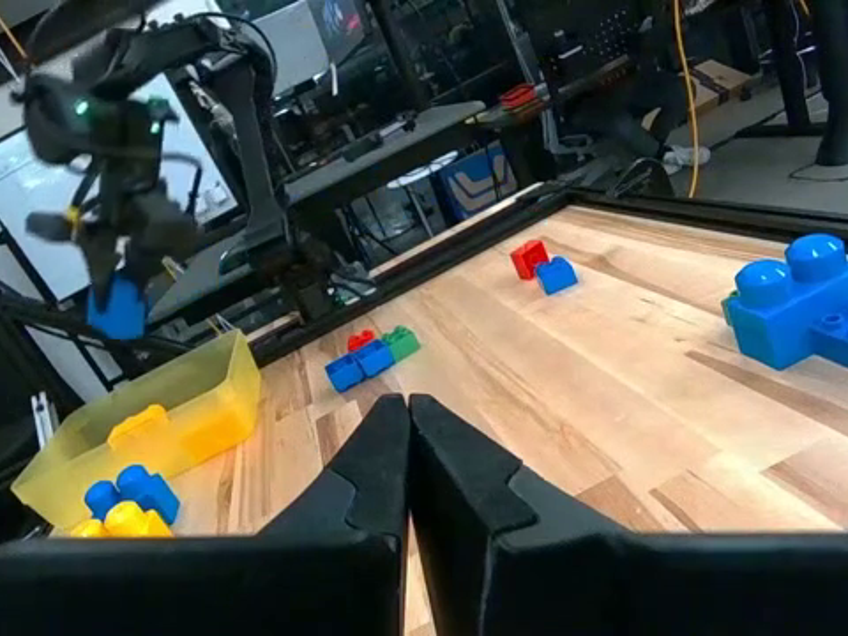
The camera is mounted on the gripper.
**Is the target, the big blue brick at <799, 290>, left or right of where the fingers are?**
The answer is right.

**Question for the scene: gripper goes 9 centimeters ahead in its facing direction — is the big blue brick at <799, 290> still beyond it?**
Yes.

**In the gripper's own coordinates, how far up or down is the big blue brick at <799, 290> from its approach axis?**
It's 4.0 centimeters down.

